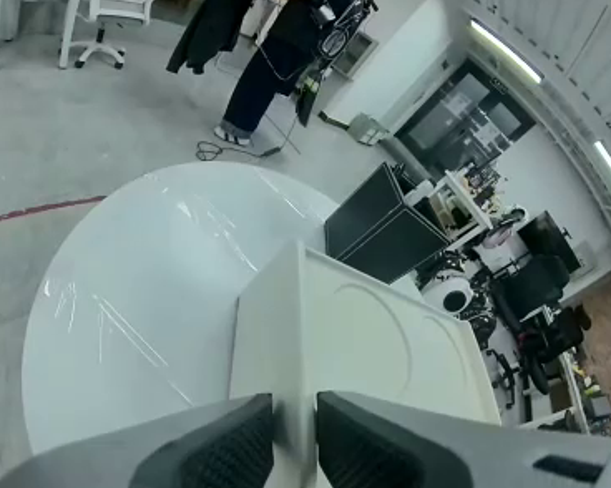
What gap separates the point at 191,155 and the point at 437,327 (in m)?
1.55

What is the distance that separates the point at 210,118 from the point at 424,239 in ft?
6.47

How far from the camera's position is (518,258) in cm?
416.0

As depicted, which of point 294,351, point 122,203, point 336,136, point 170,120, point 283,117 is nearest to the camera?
point 294,351

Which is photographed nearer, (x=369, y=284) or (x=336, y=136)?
(x=369, y=284)

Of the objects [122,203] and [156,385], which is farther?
[122,203]

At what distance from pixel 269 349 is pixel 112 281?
0.13 m

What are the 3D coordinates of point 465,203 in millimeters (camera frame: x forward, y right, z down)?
(1914, 1324, -358)

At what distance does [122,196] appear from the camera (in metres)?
0.19

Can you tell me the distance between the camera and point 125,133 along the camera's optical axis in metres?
1.17

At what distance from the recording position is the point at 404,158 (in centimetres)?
523.2

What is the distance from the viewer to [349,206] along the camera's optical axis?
318 mm

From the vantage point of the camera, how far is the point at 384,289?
17.4 centimetres

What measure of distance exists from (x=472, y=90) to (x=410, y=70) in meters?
1.79

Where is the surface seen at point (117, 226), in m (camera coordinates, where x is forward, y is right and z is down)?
(0.176, -0.153, -0.018)

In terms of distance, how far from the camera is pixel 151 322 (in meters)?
0.15

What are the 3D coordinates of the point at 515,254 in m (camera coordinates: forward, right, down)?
(4.222, 4.161, 0.118)

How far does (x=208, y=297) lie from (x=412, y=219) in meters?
0.20

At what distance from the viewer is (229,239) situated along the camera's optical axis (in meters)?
0.24

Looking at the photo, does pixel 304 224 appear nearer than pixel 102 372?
No

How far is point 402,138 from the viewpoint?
535.7 cm

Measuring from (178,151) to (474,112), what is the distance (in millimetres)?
5596

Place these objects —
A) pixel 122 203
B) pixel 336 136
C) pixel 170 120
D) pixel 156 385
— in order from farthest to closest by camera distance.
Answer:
pixel 336 136
pixel 170 120
pixel 122 203
pixel 156 385
